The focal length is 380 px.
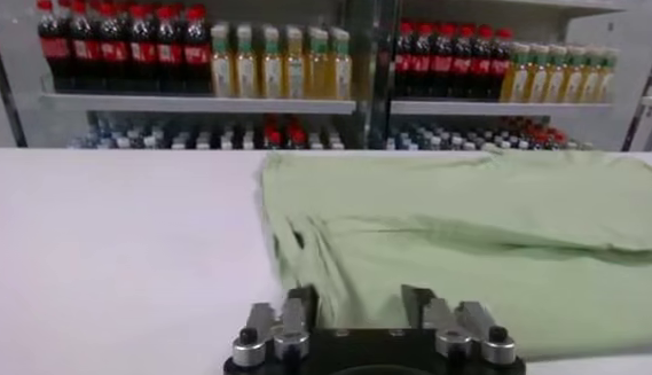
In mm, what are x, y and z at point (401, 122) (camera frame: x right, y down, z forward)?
(298, -255, 1488)

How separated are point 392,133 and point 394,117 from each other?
67 mm

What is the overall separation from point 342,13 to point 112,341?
137.3cm

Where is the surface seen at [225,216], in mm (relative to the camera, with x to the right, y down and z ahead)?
(-88, 25, 334)

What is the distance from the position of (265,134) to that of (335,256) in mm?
1029

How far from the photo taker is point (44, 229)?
300 millimetres

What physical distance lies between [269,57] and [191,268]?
97.7 centimetres

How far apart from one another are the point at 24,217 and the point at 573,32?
192.0cm

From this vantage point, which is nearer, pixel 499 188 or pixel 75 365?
pixel 75 365

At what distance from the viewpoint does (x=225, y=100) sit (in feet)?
3.693

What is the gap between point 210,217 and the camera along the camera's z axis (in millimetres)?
330

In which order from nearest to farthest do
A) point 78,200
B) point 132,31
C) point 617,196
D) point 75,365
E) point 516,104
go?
point 75,365 → point 78,200 → point 617,196 → point 132,31 → point 516,104

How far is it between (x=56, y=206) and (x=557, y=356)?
406 millimetres

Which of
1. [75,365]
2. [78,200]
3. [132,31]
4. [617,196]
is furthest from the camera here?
[132,31]

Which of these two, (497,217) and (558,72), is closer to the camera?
(497,217)

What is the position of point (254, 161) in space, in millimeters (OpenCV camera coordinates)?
(-83, -31, 450)

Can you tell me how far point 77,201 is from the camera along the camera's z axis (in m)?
0.343

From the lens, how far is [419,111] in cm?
123.7

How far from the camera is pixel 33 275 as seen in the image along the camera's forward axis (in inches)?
9.88

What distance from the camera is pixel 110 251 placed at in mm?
279

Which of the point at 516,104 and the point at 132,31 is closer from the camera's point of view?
the point at 132,31

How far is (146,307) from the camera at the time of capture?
0.230 m

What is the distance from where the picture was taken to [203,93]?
45.17 inches
